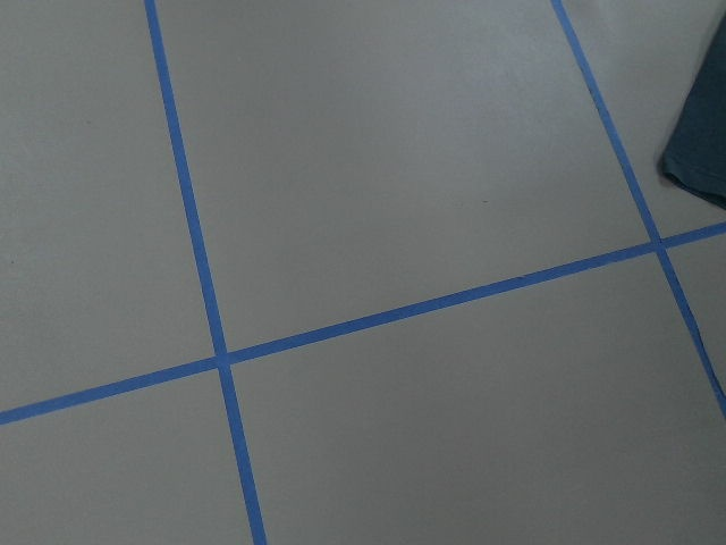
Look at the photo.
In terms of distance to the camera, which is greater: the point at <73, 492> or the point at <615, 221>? the point at <615, 221>
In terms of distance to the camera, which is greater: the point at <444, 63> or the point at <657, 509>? the point at <444, 63>
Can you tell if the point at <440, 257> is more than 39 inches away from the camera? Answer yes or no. no
